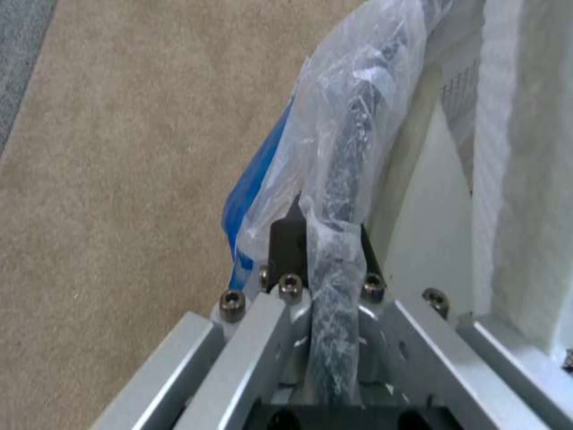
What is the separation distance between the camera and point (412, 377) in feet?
0.268

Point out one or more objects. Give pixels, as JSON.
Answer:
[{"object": "trash bin", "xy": [352, 149]}]

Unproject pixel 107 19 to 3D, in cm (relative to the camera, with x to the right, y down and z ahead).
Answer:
(-33.9, -27.9, 54.1)

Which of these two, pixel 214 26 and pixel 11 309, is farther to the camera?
pixel 214 26

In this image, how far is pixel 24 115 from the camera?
1.484 feet

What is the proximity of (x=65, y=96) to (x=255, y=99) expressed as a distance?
31.1 cm

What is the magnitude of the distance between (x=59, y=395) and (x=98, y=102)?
33.2 cm

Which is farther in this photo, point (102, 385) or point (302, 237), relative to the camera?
point (102, 385)

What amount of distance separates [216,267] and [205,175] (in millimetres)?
114

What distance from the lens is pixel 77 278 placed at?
37.7cm

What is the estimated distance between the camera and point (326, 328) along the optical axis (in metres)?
0.098

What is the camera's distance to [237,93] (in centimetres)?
51.0

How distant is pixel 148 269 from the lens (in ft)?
1.283

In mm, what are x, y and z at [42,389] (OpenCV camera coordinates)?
(-283, 148, 332)

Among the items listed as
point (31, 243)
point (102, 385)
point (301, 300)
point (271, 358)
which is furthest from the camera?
point (31, 243)

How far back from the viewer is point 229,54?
541 mm

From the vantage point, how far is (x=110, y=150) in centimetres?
44.7

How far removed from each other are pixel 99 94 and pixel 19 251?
0.216m
